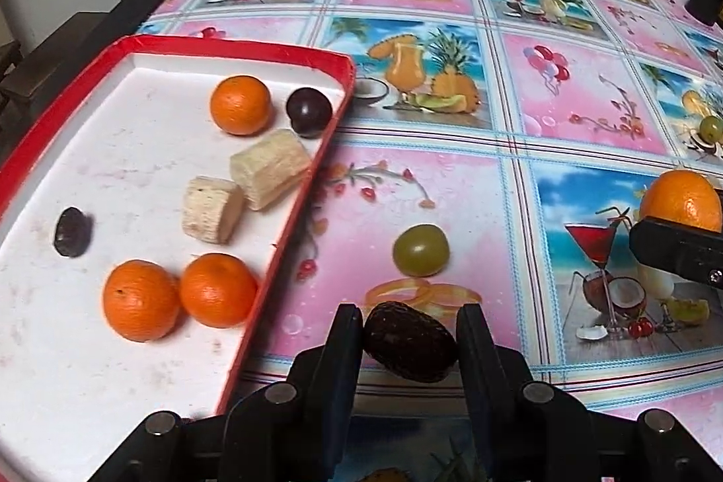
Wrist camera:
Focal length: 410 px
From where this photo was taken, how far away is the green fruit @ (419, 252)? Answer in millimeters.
182 millimeters
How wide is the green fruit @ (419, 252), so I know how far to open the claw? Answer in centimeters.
2.6 centimeters
